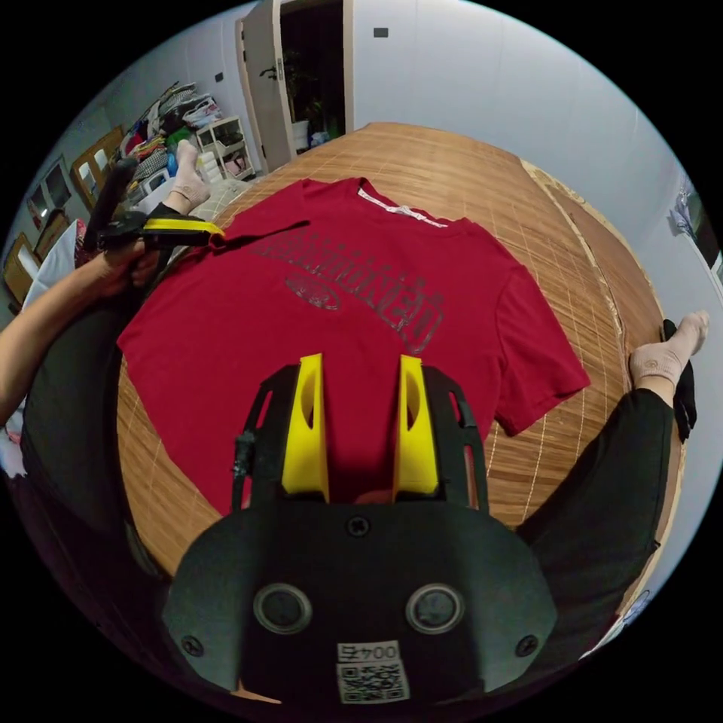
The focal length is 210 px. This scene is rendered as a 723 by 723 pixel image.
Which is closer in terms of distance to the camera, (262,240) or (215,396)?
(215,396)

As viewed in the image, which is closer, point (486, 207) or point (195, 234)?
point (195, 234)

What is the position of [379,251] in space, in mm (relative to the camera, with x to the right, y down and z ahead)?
(17, -124, 205)

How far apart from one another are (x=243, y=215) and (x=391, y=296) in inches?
9.53

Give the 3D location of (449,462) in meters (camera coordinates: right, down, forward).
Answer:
(0.031, 0.034, 0.066)

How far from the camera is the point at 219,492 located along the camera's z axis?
0.125 meters

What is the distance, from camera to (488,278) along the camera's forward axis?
0.193 meters

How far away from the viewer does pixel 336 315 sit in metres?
0.177

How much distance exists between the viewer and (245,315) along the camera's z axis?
0.581 ft

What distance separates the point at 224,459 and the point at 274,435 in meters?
0.107

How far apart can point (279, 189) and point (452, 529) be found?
1.500 feet

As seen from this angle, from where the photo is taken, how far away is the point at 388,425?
146 millimetres

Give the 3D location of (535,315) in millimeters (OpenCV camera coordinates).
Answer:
(184, -55, 177)

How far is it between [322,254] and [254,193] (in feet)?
0.838

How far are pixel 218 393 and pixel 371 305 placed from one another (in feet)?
0.505

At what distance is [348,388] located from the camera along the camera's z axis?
0.509ft

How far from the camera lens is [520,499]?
128 millimetres

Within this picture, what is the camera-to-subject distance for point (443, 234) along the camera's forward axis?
215mm

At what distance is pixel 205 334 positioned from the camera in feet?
0.559

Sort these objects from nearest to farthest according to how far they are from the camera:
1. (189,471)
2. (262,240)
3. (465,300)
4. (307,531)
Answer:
(307,531), (189,471), (465,300), (262,240)

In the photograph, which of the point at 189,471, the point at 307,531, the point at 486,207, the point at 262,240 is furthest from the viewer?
the point at 486,207

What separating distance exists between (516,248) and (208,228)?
0.419m

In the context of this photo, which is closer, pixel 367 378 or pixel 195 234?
pixel 367 378
